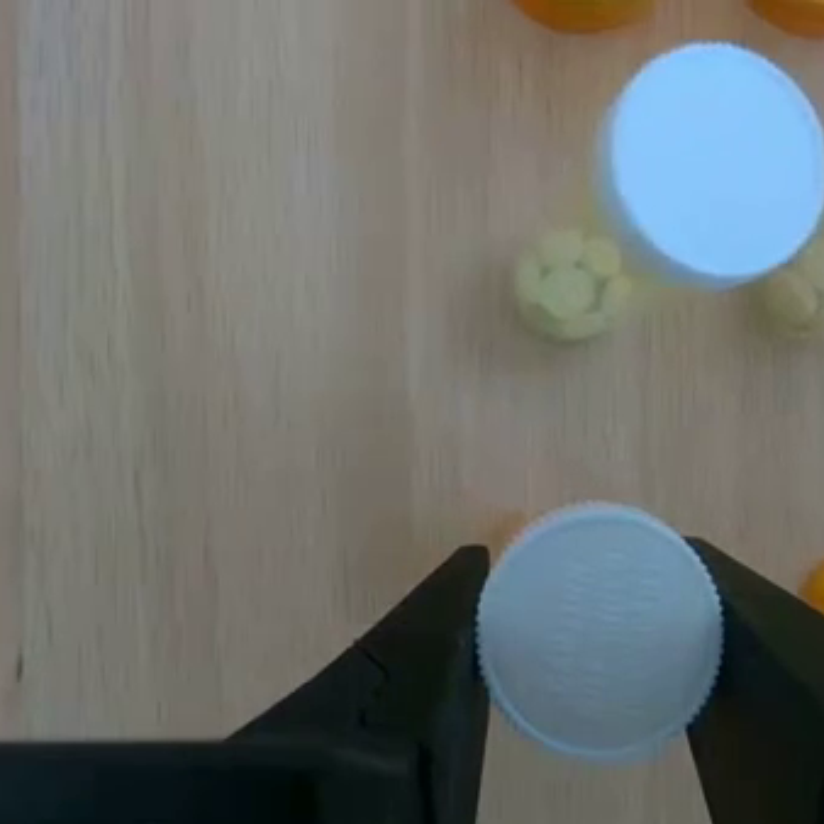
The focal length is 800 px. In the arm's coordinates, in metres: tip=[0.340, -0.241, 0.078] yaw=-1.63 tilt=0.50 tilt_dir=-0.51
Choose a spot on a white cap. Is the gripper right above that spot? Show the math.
White cap: at (600, 627)
Where the gripper would land: (572, 578)
Error right in the image ≈ -0.006 m, after correcting for the viewing angle (in raw pixels, the point is right of the landing spot)
Error up in the image ≈ -0.003 m
Image right, in the arm's axes = (cos(yaw), sin(yaw)) = (cos(-1.63), sin(-1.63)) = (-0.059, -0.998)
Image up, in the arm's axes = (-sin(yaw), cos(yaw)) = (0.998, -0.059)
Move = error right · image right + error up · image up = -0.006 · (-0.059, -0.998) + (-0.003) · (0.998, -0.059) = (-0.003, 0.006) m
New position = tip + move = (0.340, -0.241) + (-0.003, 0.006) = (0.337, -0.235) m
Distance to move = √((-0.003)² + 0.006²) = 0.007 m
Lined up (within 0.02 m)? 0.007 < 0.02, so yes
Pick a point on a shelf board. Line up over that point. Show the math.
Shelf board: at (193, 366)
Where the gripper would land: (572, 578)
Error right in the image ≈ -0.055 m
Error up in the image ≈ 0.033 m
Image right, in the arm's axes = (cos(yaw), sin(yaw)) = (cos(-1.63), sin(-1.63)) = (-0.059, -0.998)
Image up, in the arm's axes = (-sin(yaw), cos(yaw)) = (0.998, -0.059)
Move = error right · image right + error up · image up = -0.055 · (-0.059, -0.998) + 0.033 · (0.998, -0.059) = (0.036, 0.053) m
New position = tip + move = (0.340, -0.241) + (0.036, 0.053) = (0.376, -0.188) m
Distance to move = √(0.036² + 0.053²) = 0.064 m
Lined up before the move (within 0.02 m)? 0.064 ≥ 0.02, so no
